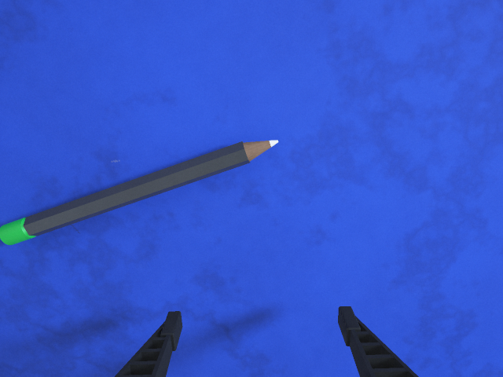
In the wrist cam, what up/down offset separates the end effector's pointing axis from the pencil?
Options: 2 in down | 2 in up

2 in up

Find the depth of the pencil.
Options: 2 in | 3 in | 6 in

6 in

Find: distance between gripper tips and the point at (382, 100).
Options: 8 in | 4 in

4 in

Give the straight-line distance between the point at (394, 115) and the tool tip.
Options: 8 in | 2 in | 4 in

4 in

Hey, is the point at (374, 297) within 4 in of your fingertips right now?
Options: No | Yes

Yes

